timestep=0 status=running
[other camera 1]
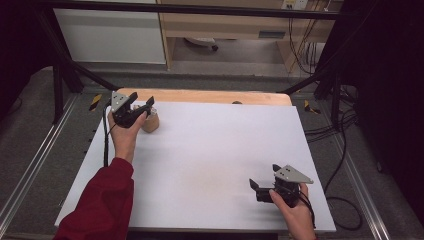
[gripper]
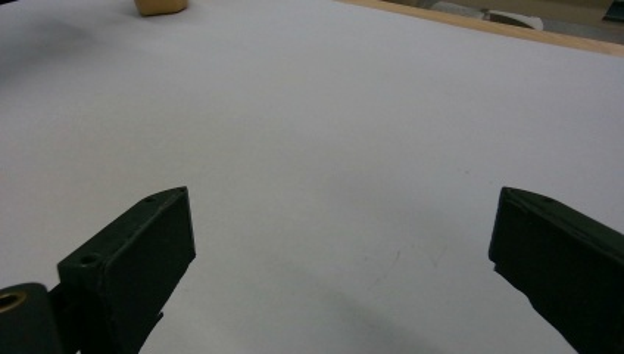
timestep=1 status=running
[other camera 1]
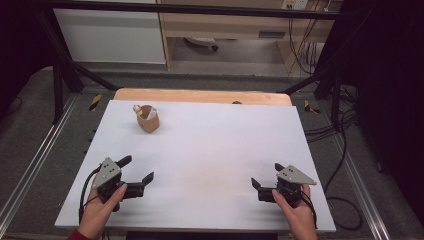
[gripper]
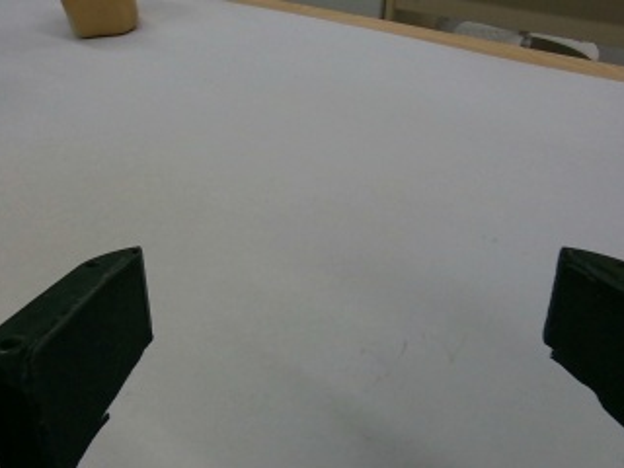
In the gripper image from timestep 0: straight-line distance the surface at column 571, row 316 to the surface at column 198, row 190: 181 millimetres
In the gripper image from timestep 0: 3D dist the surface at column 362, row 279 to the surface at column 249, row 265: 57 millimetres
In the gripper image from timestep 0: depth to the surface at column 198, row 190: 197 millimetres
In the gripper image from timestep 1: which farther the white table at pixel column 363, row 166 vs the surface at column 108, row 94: the surface at column 108, row 94
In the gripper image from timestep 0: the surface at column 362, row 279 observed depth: 154 millimetres
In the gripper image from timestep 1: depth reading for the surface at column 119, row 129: 289 millimetres
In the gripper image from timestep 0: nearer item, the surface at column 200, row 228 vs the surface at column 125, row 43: the surface at column 200, row 228
